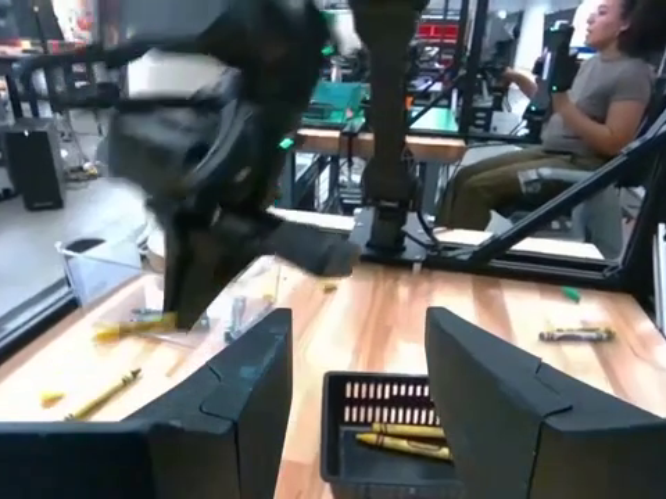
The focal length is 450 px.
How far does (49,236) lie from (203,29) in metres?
3.232

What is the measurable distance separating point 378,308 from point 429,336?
51.2 cm

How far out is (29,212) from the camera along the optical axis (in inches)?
127.57

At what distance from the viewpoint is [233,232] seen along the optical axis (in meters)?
0.260

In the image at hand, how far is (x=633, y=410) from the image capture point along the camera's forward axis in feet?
0.205

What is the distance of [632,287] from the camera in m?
0.667

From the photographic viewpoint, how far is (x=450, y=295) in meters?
0.649

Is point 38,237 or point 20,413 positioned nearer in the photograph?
point 20,413

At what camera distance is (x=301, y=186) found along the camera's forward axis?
217.1 cm

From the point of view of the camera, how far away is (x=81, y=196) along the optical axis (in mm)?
3612

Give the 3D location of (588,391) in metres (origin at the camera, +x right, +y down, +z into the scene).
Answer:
(0.038, 0.021, 0.066)

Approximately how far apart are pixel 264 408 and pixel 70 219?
362.6cm

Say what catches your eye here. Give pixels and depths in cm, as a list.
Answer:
- person (597, 96): 165.7 cm

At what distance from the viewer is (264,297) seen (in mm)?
545

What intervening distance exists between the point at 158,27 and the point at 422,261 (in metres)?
0.573

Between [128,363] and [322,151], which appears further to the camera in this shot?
[322,151]

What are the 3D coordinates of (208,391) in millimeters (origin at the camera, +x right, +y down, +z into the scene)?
(-18, 21, 64)

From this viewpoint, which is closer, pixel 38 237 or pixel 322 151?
pixel 322 151
